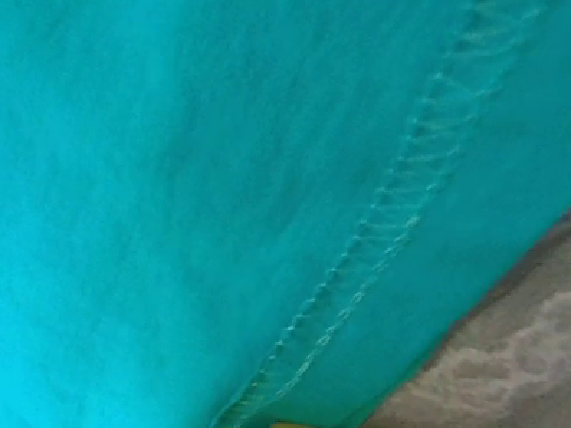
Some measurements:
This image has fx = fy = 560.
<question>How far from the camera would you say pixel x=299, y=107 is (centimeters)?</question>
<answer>7 centimetres</answer>
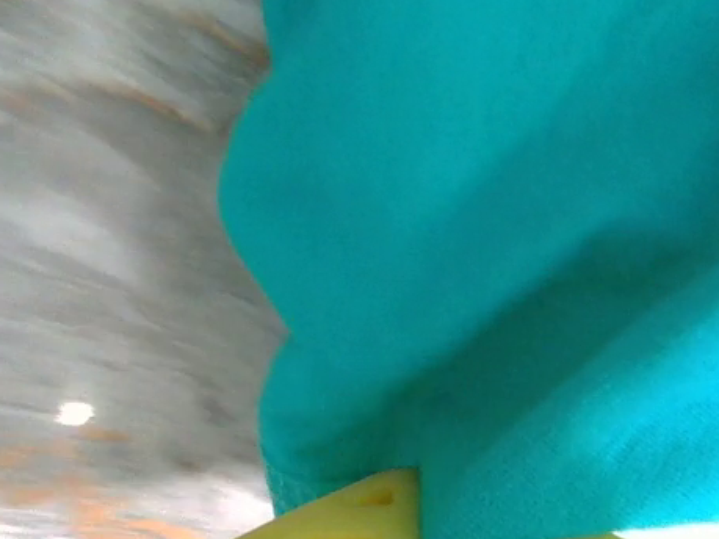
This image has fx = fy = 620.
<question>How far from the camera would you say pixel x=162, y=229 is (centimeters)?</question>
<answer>9 centimetres</answer>
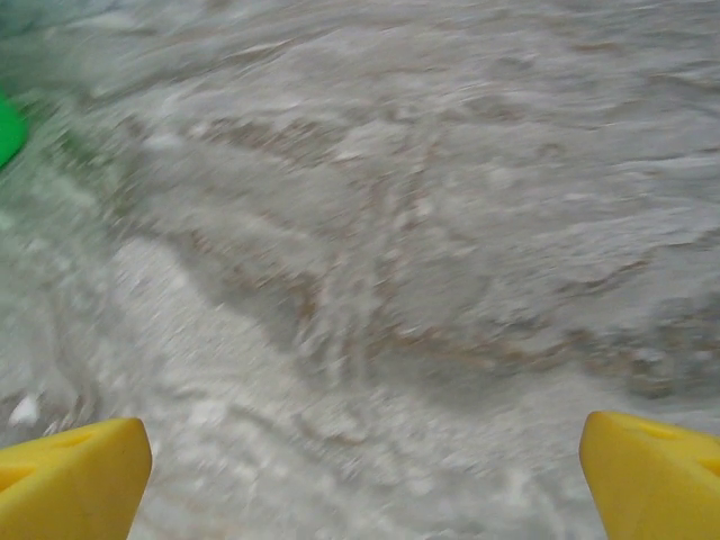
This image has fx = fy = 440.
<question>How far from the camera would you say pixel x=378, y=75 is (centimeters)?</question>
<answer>33 centimetres</answer>
